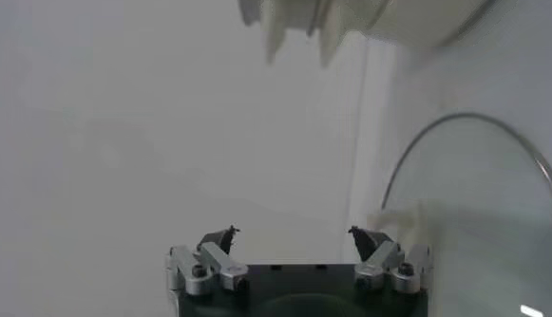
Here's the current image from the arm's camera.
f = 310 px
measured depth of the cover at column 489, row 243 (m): 0.24
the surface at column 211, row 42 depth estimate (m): 0.63
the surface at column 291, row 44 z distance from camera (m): 0.64
